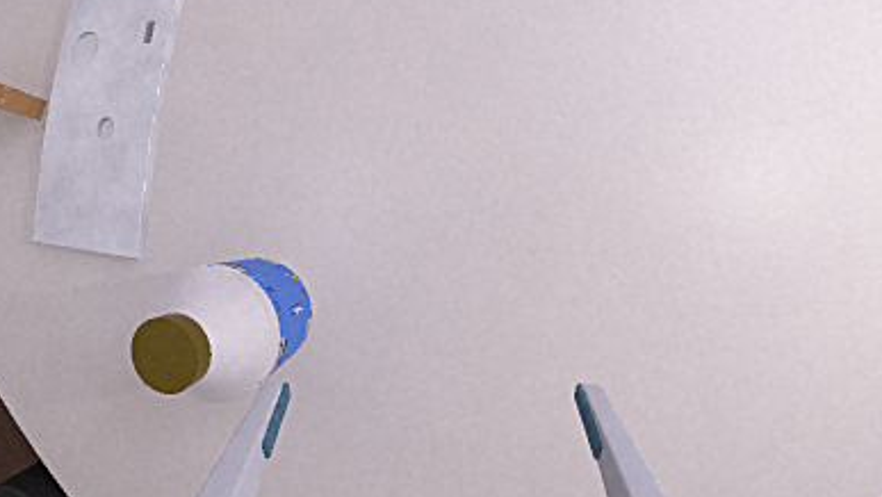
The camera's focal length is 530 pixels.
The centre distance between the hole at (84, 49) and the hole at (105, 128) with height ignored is 0.065 metres.
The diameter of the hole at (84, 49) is 0.027 metres.
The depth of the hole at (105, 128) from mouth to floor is 0.006 metres.
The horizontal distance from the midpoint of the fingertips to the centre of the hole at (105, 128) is 0.247 metres.
